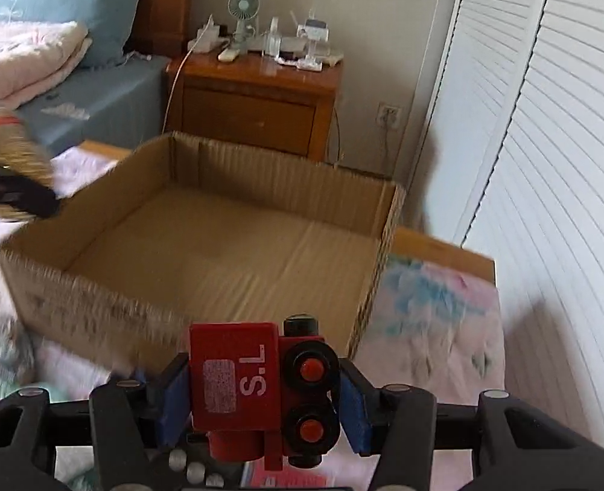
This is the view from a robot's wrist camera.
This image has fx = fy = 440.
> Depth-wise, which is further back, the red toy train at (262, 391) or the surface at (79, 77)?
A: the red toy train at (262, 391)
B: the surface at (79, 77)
B
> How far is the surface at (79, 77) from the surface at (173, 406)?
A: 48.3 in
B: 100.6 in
A
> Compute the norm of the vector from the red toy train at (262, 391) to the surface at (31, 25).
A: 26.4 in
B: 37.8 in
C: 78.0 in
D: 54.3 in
D
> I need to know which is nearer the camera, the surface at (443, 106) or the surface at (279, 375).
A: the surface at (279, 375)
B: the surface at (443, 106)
A
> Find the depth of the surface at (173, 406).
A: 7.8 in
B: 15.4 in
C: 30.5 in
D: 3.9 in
D
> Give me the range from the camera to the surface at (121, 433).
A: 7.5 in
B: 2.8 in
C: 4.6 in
B
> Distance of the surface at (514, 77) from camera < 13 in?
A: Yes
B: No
B
